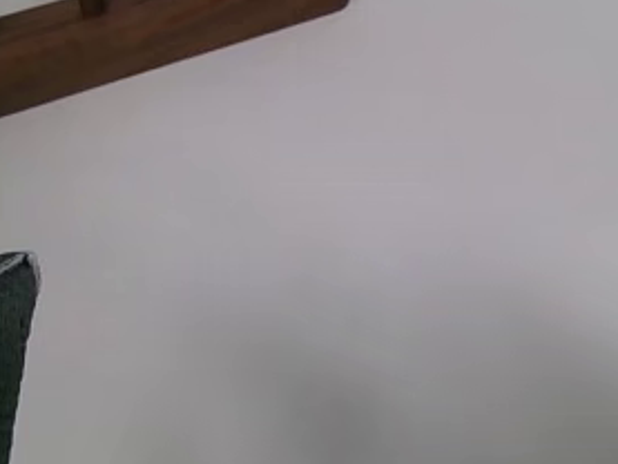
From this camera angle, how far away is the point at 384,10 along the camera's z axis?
0.31m

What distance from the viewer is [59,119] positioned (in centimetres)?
27.3

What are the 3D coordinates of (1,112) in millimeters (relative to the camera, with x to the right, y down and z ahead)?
(-97, -38, 273)

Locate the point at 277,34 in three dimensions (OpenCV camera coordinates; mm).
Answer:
(-11, -67, 300)

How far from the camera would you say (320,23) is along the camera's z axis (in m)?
0.30

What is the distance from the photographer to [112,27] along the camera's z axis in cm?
27.2

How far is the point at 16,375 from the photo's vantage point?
9.6 cm

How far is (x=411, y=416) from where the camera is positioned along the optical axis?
0.19 metres

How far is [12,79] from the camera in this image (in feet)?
0.88

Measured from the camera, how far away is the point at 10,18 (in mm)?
271

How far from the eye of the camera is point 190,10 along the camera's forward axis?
0.28 metres
